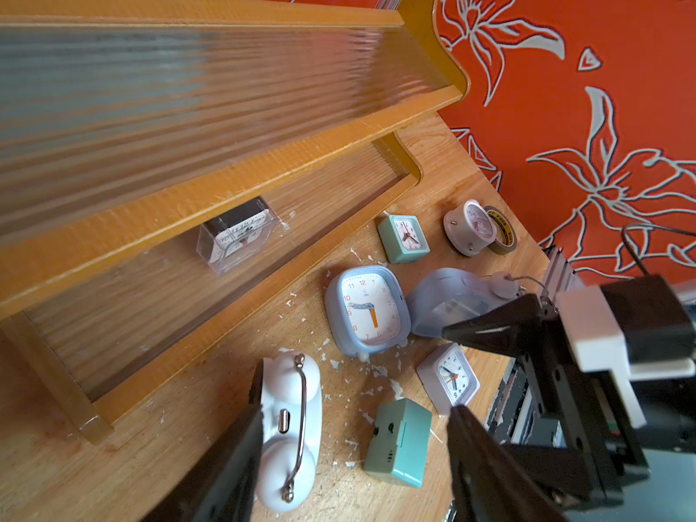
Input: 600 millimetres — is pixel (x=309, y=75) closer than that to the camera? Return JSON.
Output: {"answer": true}
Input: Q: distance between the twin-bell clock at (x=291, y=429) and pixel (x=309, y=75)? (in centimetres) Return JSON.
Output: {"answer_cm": 25.5}
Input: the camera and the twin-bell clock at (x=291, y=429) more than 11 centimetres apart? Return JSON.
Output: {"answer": true}
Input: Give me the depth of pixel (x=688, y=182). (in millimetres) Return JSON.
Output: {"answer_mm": 551}
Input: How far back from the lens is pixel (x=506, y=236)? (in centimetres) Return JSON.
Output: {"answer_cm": 61.1}
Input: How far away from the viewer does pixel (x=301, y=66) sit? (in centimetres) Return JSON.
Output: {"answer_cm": 24.2}
